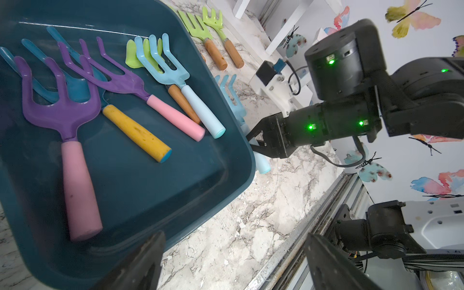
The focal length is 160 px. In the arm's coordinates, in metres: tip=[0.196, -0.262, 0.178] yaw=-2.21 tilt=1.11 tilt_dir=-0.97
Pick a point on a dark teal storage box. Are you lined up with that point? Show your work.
Dark teal storage box: at (152, 196)
Where the gripper would land if lowered straight down: (167, 247)
Error right in the image ≈ -0.032 m
Error up in the image ≈ 0.057 m
Image right, in the arm's axes = (cos(yaw), sin(yaw)) = (cos(-2.21), sin(-2.21)) = (-0.597, -0.803)
Image up, in the arm's axes = (-sin(yaw), cos(yaw)) = (0.803, -0.597)
Move = error right · image right + error up · image up = -0.032 · (-0.597, -0.803) + 0.057 · (0.803, -0.597) = (0.065, -0.008) m
Goal = tip + move = (0.196, -0.262) + (0.065, -0.008) = (0.261, -0.270) m
Length of the move = √(0.065² + (-0.008)²) = 0.065 m
Lined up (within 0.02 m)? 0.065 ≥ 0.02, so no
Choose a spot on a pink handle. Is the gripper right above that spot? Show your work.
Pink handle: at (84, 221)
Where the gripper would land if lowered straight down: (167, 247)
Error right in the image ≈ -0.091 m
Error up in the image ≈ 0.020 m
Image right, in the arm's axes = (cos(yaw), sin(yaw)) = (cos(-2.21), sin(-2.21)) = (-0.597, -0.803)
Image up, in the arm's axes = (-sin(yaw), cos(yaw)) = (0.803, -0.597)
Move = error right · image right + error up · image up = -0.091 · (-0.597, -0.803) + 0.020 · (0.803, -0.597) = (0.070, 0.061) m
Goal = tip + move = (0.196, -0.262) + (0.070, 0.061) = (0.266, -0.201) m
Length of the move = √(0.070² + 0.061²) = 0.093 m
Lined up (within 0.02 m)? 0.093 ≥ 0.02, so no
